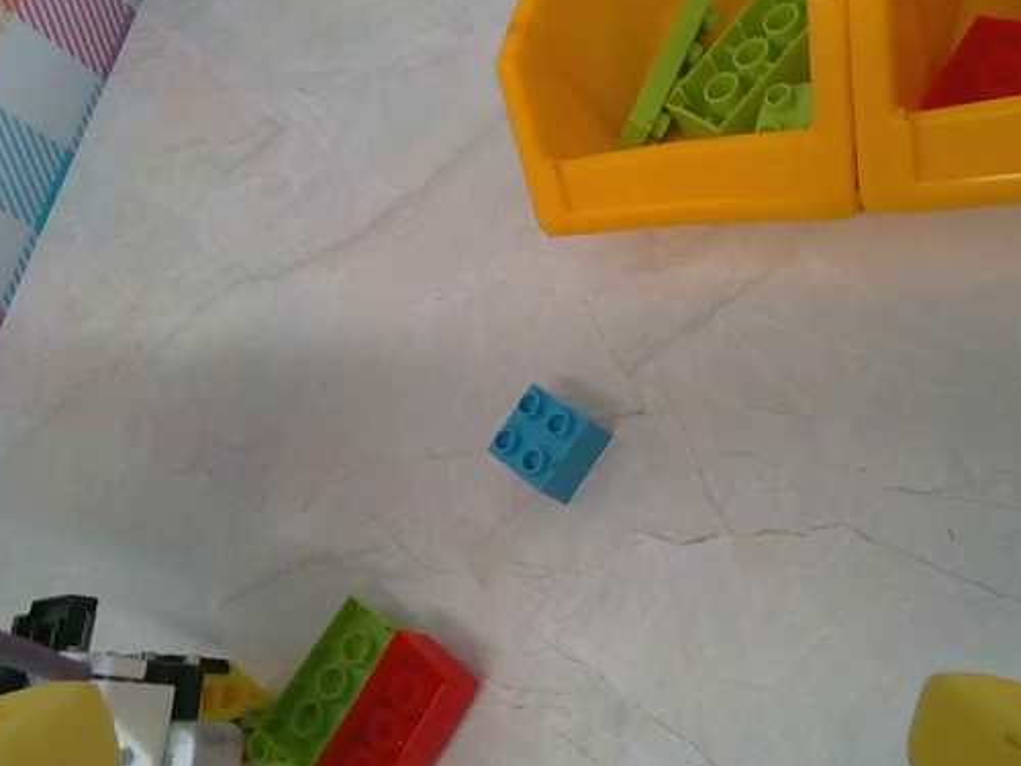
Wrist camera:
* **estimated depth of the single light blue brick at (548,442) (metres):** 0.29
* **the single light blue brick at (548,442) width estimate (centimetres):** 4
